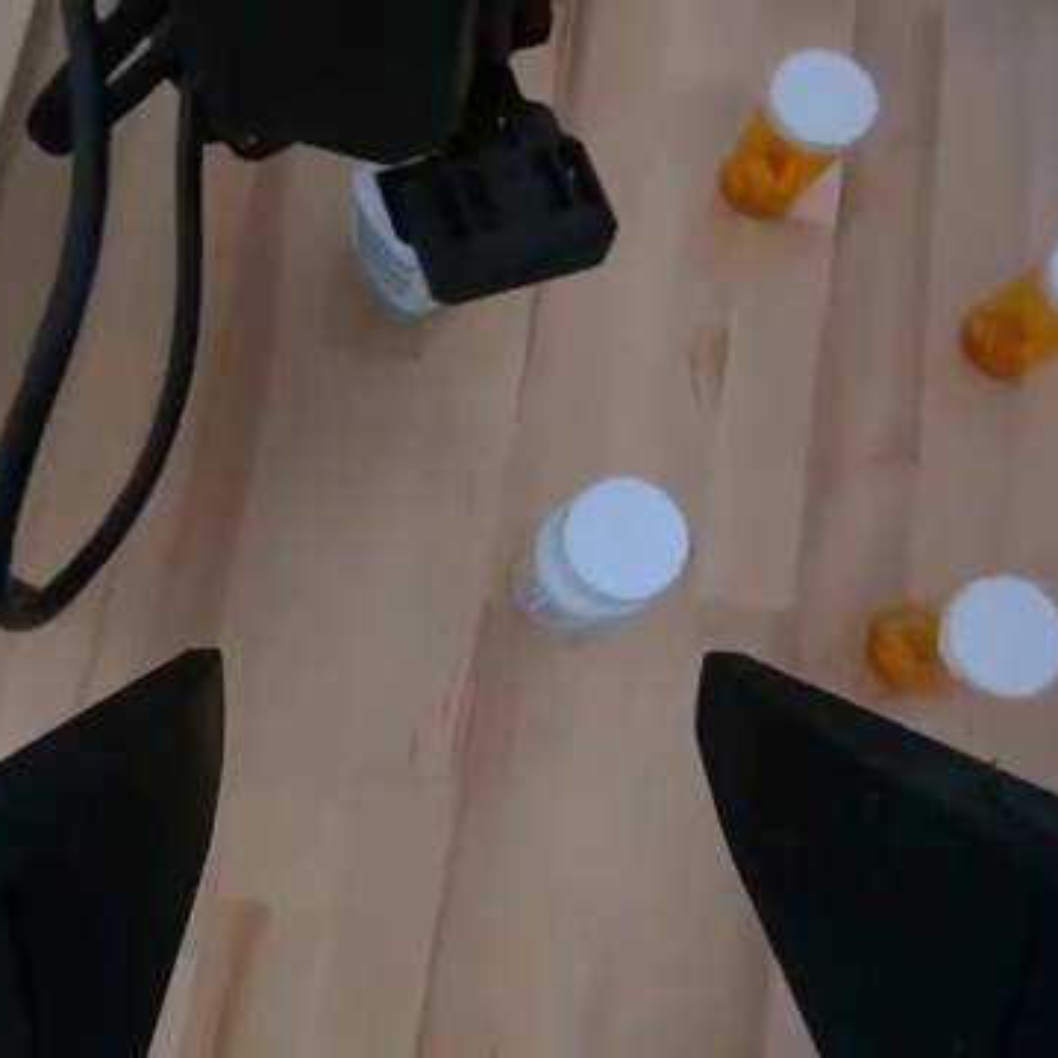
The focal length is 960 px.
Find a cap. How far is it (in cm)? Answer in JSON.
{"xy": [1003, 618], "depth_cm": 35.3}
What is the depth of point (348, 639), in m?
0.412
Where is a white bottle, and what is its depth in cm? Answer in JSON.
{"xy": [603, 562], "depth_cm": 32.6}
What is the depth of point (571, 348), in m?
0.441
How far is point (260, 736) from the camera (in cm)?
40.3
